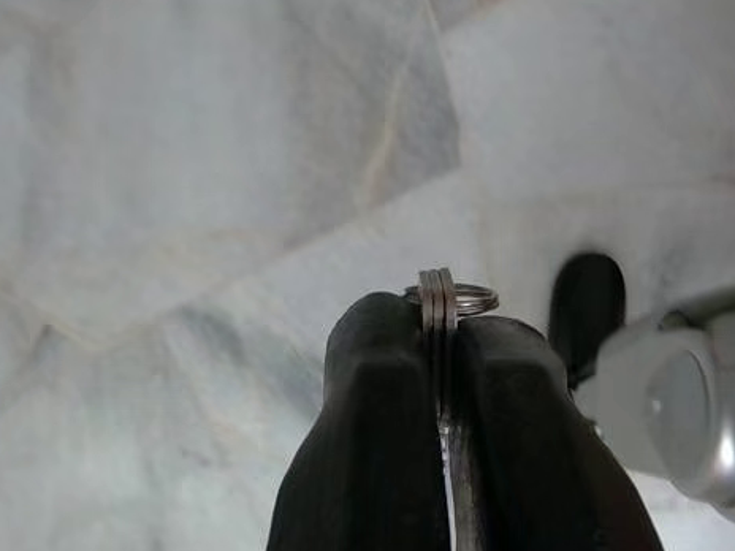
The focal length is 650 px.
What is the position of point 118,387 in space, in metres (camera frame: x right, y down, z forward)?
(-0.268, 0.120, 0.693)

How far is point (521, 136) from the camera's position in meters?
0.629

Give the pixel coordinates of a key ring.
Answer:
[452,301]

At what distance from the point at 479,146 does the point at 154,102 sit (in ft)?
1.110

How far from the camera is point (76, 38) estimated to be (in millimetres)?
691

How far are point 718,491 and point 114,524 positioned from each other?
0.640 meters

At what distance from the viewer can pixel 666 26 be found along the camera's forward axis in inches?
24.17

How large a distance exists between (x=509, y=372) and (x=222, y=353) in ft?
2.066

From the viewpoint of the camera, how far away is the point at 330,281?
0.657 m

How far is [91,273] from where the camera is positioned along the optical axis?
27.29 inches

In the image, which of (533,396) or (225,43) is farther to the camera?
(225,43)

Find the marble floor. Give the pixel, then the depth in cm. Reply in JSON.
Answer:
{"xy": [165, 157], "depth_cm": 67.9}

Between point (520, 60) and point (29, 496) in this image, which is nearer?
point (520, 60)

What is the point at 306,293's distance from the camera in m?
0.661

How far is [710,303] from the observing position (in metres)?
0.289

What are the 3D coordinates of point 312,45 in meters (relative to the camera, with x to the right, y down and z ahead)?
(-0.055, -0.232, 0.654)

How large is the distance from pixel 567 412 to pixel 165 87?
2.246 ft

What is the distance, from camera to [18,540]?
2.346ft

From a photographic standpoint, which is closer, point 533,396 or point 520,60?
point 533,396
